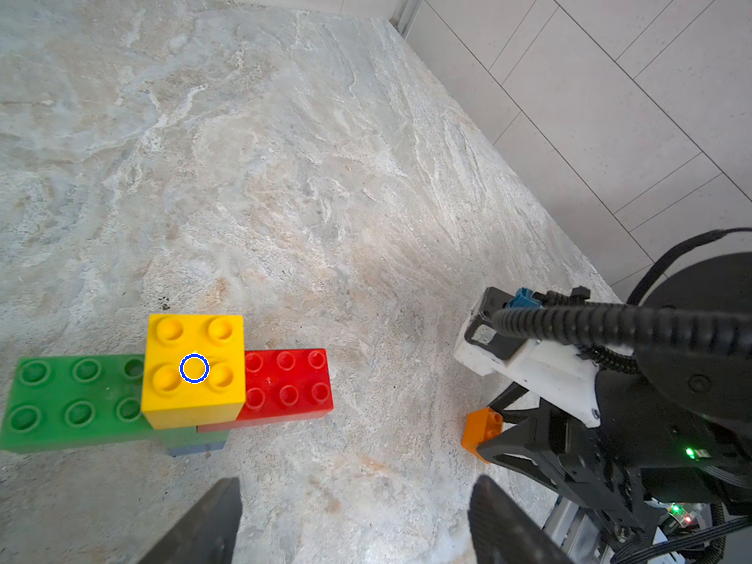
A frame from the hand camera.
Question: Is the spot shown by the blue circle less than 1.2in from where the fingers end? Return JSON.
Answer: {"estimate": false}

